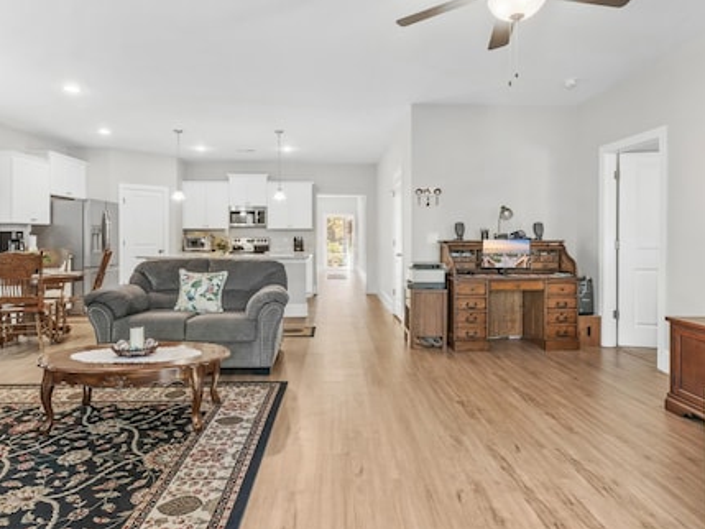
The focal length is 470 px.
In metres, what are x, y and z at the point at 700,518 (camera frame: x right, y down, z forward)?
(1.49, 1.08, 2.12)

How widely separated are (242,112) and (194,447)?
172 inches

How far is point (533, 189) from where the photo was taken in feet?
18.8

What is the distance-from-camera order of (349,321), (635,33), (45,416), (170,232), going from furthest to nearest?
1. (170,232)
2. (349,321)
3. (635,33)
4. (45,416)

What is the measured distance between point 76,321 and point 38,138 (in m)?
2.97

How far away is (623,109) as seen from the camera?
16.0 ft

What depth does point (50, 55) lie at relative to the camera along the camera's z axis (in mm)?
3967

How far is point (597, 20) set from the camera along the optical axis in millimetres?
3449

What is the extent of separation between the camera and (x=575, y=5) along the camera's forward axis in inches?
126

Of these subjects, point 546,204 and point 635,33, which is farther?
point 546,204

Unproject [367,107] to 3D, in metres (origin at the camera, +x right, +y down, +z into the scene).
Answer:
(0.17, -1.91, 5.67)

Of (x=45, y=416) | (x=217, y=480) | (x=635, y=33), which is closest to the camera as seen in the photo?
(x=217, y=480)

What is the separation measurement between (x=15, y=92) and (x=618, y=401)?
21.4 ft

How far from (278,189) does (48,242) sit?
395 centimetres

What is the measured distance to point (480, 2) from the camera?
122 inches

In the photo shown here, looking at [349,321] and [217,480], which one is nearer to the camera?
[217,480]

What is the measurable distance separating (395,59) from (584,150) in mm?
2858

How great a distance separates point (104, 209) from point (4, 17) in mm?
4736

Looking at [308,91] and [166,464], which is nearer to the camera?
[166,464]

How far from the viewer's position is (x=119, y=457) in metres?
2.59

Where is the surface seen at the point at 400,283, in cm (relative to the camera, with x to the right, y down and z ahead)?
(65, 25, 661)

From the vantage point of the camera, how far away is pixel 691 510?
218cm

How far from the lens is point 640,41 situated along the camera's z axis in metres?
3.88
